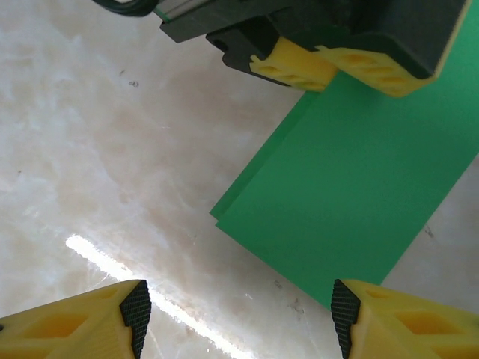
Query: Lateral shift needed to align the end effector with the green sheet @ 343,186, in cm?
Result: 4.3 centimetres right, approximately.
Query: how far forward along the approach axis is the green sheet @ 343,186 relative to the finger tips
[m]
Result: 0.042 metres more.
